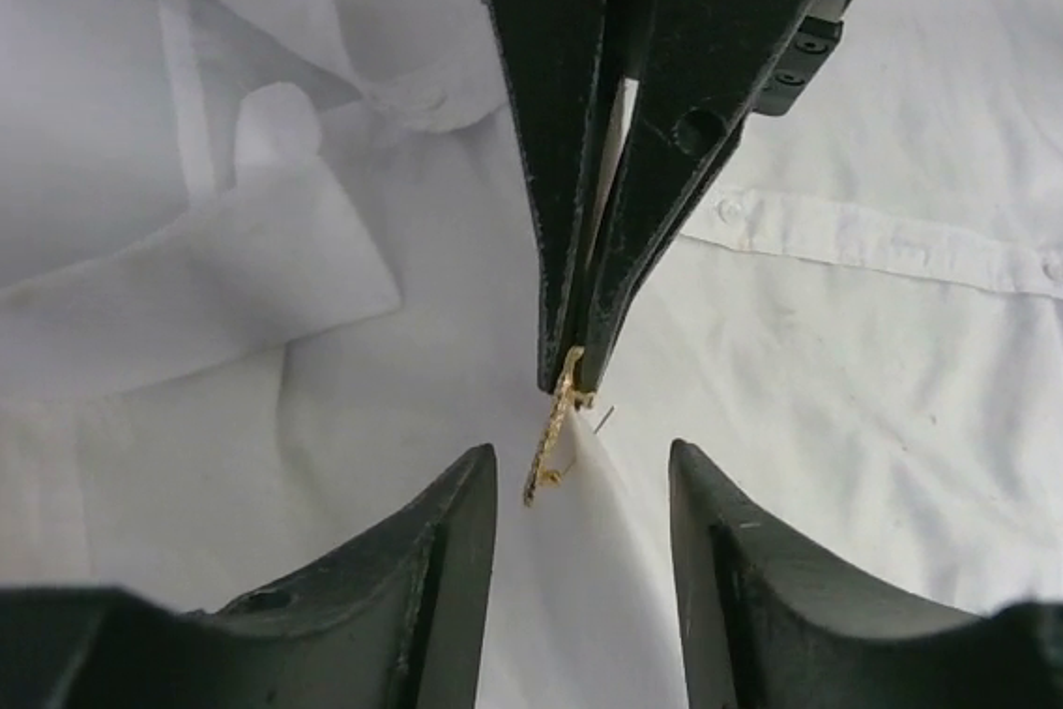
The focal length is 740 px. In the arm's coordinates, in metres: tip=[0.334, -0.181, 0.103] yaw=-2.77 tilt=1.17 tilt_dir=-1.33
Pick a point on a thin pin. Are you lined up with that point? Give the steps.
Thin pin: pixel (566, 397)
Spot straight below the gripper: (561, 472)
Gap right in the picture ~ -0.001 m
Gap up in the picture ~ 0.017 m
Picture right, in the arm's axes = (cos(yaw), sin(yaw)) = (cos(-2.77), sin(-2.77)) = (-0.932, -0.363)
Picture up, in the arm's axes = (-sin(yaw), cos(yaw)) = (0.363, -0.932)
Move = gap right * picture right + gap up * picture up = -0.001 * (-0.932, -0.363) + 0.017 * (0.363, -0.932) = (0.007, -0.015) m
Target = tip + move = (0.334, -0.181) + (0.007, -0.015) = (0.341, -0.196) m
Distance to move = sqrt(0.007**2 + (-0.015)**2) = 0.017 m
Lined up (within 0.02 m)? 0.017 < 0.02, so yes
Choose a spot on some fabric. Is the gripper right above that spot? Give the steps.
Fabric: pixel (957, 423)
Spot straight below the gripper: (561, 472)
Gap right in the picture ~ 0.194 m
Gap up in the picture ~ 0.039 m
Picture right, in the arm's axes = (cos(yaw), sin(yaw)) = (cos(-2.77), sin(-2.77)) = (-0.932, -0.363)
Picture up, in the arm's axes = (-sin(yaw), cos(yaw)) = (0.363, -0.932)
Move = gap right * picture right + gap up * picture up = 0.194 * (-0.932, -0.363) + 0.039 * (0.363, -0.932) = (-0.167, -0.107) m
Target = tip + move = (0.334, -0.181) + (-0.167, -0.107) = (0.167, -0.288) m
Distance to move = sqrt((-0.167)**2 + (-0.107)**2) = 0.198 m
Lined up (within 0.02 m)? 0.198 >= 0.02, so no
